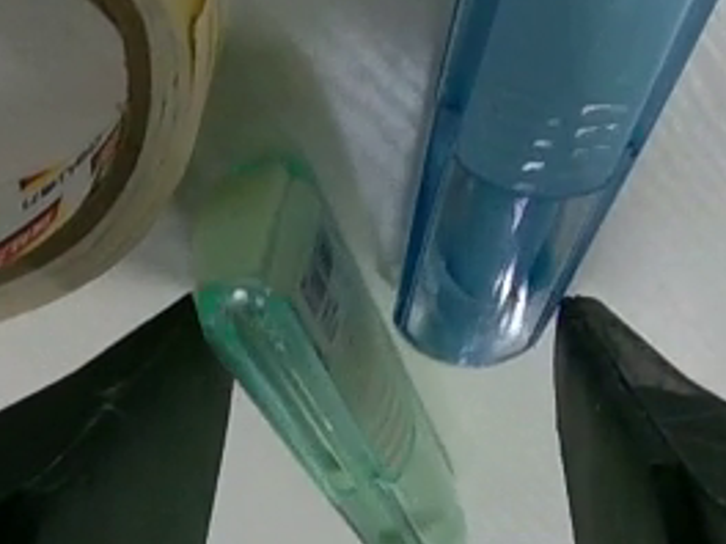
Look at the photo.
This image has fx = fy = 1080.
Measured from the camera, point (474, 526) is 194 millimetres away.
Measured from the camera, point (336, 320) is 134 millimetres away.
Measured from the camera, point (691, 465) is 85 millimetres away.
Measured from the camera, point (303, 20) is 124 millimetres away.
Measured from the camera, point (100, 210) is 125 millimetres away.
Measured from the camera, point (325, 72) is 129 millimetres away.
